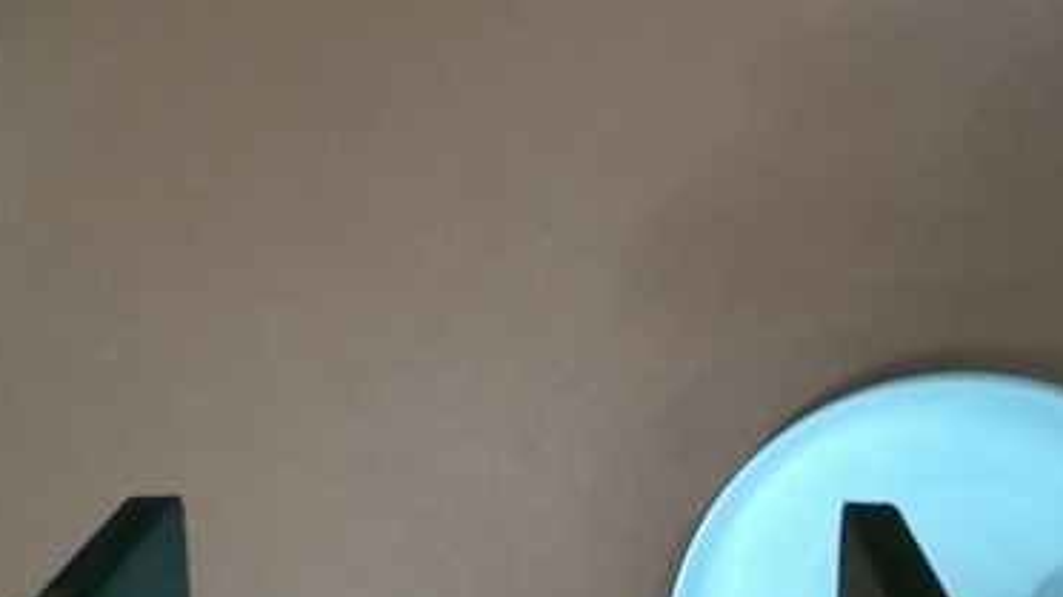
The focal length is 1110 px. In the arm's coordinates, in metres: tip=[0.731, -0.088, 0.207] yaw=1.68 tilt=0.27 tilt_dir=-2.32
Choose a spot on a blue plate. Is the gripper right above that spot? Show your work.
Blue plate: at (1041, 501)
Spot straight below the gripper: (666, 400)
Gap right in the picture ≈ 0.115 m
Gap up in the picture ≈ -0.030 m
Picture right, in the arm's axes = (cos(yaw), sin(yaw)) = (cos(1.68), sin(1.68)) = (-0.109, 0.994)
Picture up, in the arm's axes = (-sin(yaw), cos(yaw)) = (-0.994, -0.109)
Move = gap right × picture right + gap up × picture up = 0.115 × (-0.109, 0.994) + (-0.030) × (-0.994, -0.109) = (0.017, 0.118) m
Goal = tip + move = (0.731, -0.088) + (0.017, 0.118) = (0.748, 0.030) m
Distance to move = √(0.017² + 0.118²) = 0.119 m
Lined up (within 0.02 m)? 0.119 ≥ 0.02, so no
